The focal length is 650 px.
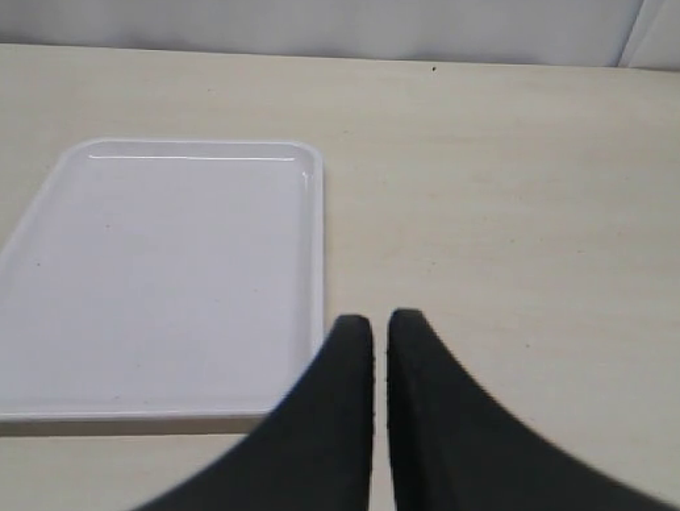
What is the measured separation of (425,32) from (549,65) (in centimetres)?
14.0

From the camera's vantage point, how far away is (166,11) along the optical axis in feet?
2.172

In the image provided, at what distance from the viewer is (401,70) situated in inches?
25.86

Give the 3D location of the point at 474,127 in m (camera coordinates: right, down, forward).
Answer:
(0.119, -0.113, 0.564)

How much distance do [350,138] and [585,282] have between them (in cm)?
22.8

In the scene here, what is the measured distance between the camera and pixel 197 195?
46.5 centimetres

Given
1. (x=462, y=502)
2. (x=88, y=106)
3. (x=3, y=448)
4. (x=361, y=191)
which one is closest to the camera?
(x=462, y=502)

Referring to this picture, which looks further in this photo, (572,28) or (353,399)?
(572,28)

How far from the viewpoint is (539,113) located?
0.589 m

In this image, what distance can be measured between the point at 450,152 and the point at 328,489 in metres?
0.486

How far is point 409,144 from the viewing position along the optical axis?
537mm

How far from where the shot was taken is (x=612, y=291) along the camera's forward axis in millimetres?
402

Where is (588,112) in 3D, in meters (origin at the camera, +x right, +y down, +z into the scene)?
(0.231, -0.133, 0.593)

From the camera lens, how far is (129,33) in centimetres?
68.2

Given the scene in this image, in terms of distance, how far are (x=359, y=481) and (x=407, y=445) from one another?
2.7 cm

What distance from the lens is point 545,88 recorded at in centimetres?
63.1

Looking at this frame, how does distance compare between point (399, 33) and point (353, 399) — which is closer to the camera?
point (353, 399)

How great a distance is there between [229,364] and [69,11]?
19.72 inches

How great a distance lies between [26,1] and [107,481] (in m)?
0.559

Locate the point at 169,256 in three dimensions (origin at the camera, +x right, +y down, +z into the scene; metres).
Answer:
(-0.108, 0.000, 0.414)

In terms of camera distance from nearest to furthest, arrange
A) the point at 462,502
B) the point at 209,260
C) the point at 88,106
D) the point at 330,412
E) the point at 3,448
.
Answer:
the point at 462,502, the point at 330,412, the point at 3,448, the point at 209,260, the point at 88,106

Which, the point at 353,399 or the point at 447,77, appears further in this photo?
the point at 447,77

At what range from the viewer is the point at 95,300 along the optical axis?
1.249 ft
